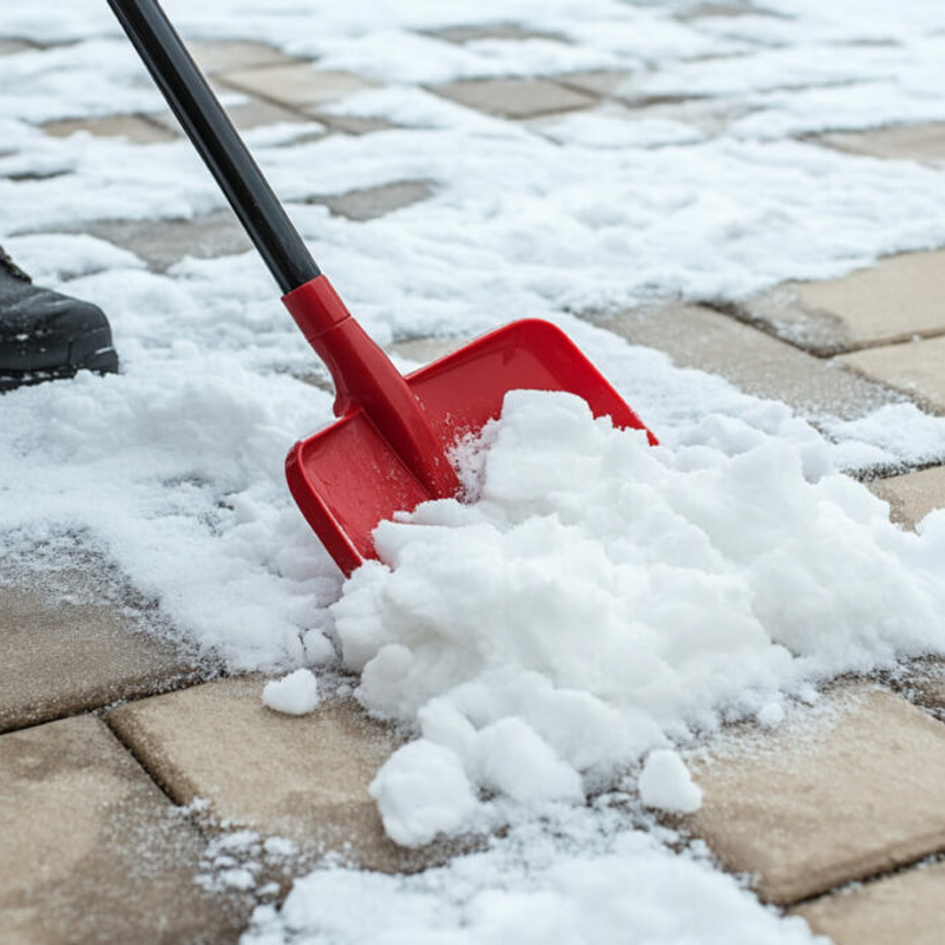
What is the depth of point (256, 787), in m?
1.071
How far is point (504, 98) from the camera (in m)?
3.229
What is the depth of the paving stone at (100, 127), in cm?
293.4
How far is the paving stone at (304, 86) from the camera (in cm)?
330.1
